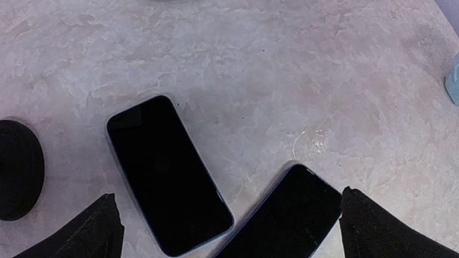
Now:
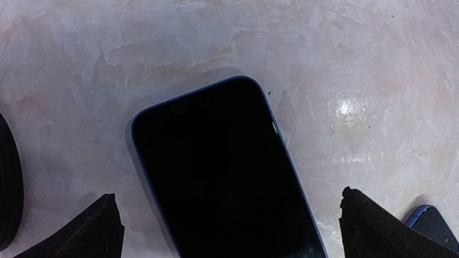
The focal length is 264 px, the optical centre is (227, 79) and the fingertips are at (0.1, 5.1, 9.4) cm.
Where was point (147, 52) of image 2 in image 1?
[114, 89]
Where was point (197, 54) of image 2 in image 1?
[139, 88]
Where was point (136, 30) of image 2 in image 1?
[108, 79]
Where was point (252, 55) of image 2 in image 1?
[169, 86]
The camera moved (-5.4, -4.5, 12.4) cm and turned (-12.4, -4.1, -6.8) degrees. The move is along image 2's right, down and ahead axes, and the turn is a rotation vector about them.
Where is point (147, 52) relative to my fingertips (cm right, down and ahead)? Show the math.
Match in image 1: (114, 89)
Lens distortion: small
Corrected for the turn = (114, 89) rotated by (12.4, 4.1, 6.8) degrees = (137, 20)
Shift in y = 20 - 52 = -32 px
Pixels from centre = 20 - 79 = -59 px
Depth = (focal length * move down - pixels from centre * move ahead) / shift = (264 * (-4.5) - (-59) * 12.4) / (-32) = (-1188 - (-731.6)) / (-32) = -456.4 / (-32) = 14.3 cm
Right of the camera: about -4.5 cm
Down from the camera: about -1.5 cm
From the fingertips = (right, down, depth) - fingertips = (-4.5, -1.5, 14.3) - (0.1, 5.1, 9.4) = (-4.6, -6.6, 4.9) cm
If I closed now, would that point be between the fingertips? no
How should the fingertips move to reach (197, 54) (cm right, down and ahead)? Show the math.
Match in image 1: (139, 88)
Lens distortion: too large to triangulate
Depth: about 15.0 cm
Right of the camera = (x - centre x) * depth / focal length = (197 - 227) * 15.0 / 264 = -1.7 cm
Down from the camera = (y - centre y) * depth / focal length = (54 - 79) * 15.0 / 264 = -1.4 cm
From the fingertips = (right, down, depth) - fingertips = (-1.7, -1.4, 15.0) - (0.1, 5.1, 9.4) = (-1.8, -6.5, 5.6) cm
If I closed now, would that point be between the fingertips? no
